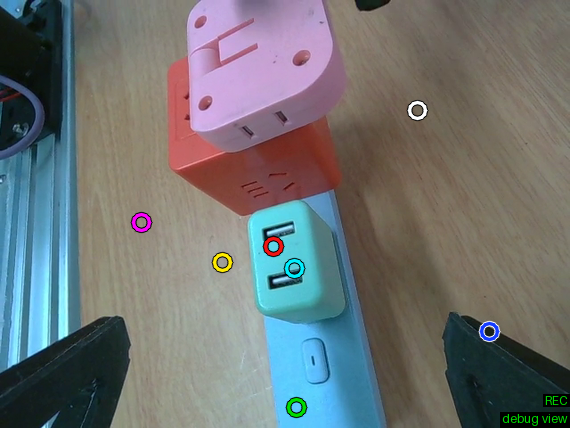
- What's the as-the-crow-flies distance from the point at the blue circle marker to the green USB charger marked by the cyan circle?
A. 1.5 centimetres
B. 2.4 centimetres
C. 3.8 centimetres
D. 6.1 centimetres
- D. 6.1 centimetres
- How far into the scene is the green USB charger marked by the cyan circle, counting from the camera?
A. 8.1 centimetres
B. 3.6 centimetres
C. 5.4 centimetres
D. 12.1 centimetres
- D. 12.1 centimetres
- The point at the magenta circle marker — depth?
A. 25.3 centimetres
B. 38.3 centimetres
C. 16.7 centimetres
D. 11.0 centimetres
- A. 25.3 centimetres
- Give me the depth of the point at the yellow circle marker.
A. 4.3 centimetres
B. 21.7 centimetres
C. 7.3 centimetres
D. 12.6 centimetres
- B. 21.7 centimetres
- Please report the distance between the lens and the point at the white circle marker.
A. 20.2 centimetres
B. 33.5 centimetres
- A. 20.2 centimetres
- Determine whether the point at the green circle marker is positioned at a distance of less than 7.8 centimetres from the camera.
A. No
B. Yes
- A. No
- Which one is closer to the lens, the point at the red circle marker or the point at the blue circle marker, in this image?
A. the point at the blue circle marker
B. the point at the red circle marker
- A. the point at the blue circle marker
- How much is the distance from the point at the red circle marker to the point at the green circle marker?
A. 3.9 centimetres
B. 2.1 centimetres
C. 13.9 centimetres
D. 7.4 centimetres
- D. 7.4 centimetres
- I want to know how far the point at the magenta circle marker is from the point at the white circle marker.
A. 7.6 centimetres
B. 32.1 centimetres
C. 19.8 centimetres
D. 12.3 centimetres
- C. 19.8 centimetres
